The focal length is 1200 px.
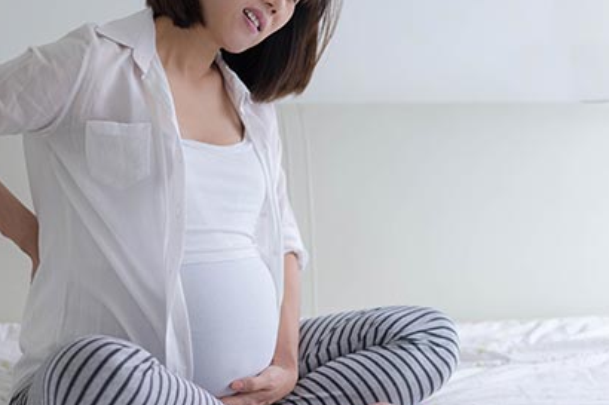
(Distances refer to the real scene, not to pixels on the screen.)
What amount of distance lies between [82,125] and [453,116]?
0.91 meters

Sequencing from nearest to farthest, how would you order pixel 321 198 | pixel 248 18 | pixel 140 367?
1. pixel 140 367
2. pixel 248 18
3. pixel 321 198

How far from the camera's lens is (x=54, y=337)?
4.18ft

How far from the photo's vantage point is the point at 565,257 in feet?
6.85

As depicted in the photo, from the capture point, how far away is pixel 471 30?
7.32 ft

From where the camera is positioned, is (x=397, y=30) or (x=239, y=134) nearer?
(x=239, y=134)

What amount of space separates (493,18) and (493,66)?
88 millimetres

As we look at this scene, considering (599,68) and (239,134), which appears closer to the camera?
(239,134)

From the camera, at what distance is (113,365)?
1077 mm

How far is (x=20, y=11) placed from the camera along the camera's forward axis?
2001 millimetres

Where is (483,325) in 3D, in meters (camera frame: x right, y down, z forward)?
(0.28, 0.20, 1.92)

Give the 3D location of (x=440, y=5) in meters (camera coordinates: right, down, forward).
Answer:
(0.25, -0.36, 2.21)

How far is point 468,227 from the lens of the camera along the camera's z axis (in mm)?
2055

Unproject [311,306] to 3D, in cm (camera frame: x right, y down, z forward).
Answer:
(1, 17, 196)

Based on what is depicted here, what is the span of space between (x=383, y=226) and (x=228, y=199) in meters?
0.68

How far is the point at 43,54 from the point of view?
1.28 metres

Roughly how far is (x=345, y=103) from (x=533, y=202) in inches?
14.4

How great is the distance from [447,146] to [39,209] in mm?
900

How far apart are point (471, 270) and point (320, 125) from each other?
0.36 metres

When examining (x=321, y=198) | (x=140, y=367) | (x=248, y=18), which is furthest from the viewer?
(x=321, y=198)

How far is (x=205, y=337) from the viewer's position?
4.24 feet

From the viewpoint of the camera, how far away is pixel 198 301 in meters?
1.30

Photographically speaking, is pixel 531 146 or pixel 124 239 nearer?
pixel 124 239
